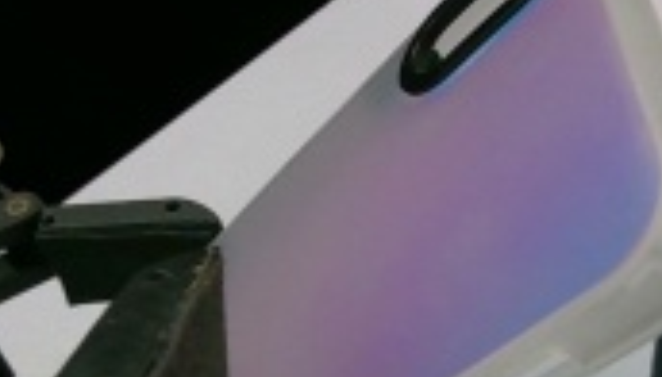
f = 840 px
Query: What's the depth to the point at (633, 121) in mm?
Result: ~87 millimetres
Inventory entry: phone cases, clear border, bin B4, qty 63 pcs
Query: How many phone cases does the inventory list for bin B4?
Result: 63 pcs
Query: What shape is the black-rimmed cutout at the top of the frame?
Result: It's an elongated slot with a rounded end.
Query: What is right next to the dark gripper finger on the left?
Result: The edge of the purple-blue panel is right next to it.
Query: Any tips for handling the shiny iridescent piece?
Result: Hold it gently by its edges so the glossy surface doesn't get scratched.
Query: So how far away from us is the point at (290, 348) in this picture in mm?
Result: ~129 millimetres
